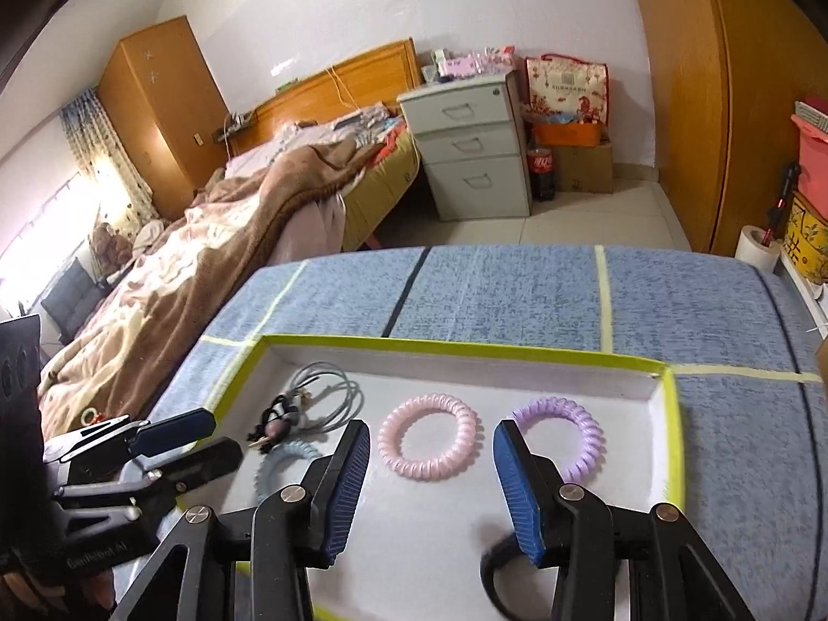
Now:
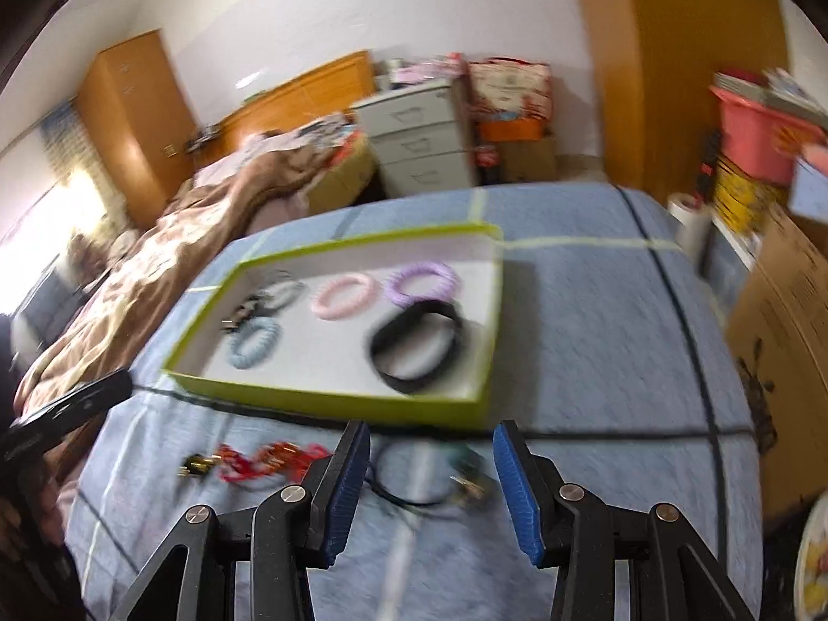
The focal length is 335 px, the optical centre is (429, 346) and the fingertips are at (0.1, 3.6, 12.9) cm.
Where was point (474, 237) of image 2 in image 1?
[626, 373]
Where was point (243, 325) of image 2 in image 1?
[273, 449]
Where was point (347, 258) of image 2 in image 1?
[429, 363]
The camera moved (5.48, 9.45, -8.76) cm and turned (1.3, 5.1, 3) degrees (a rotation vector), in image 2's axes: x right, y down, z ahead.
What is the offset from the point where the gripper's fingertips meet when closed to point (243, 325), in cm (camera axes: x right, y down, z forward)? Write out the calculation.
In image 1: (273, 449)
Lens distortion: too large to triangulate
Depth ≈ 27.2 cm
Right of the camera ≈ -17.0 cm
Down from the camera ≈ -1.9 cm
From the fingertips = (right, down, depth) − fingertips = (-17.0, -1.9, 27.2) − (0.1, 3.6, 12.9) = (-17.1, -5.5, 14.3) cm
Between the fingers? no
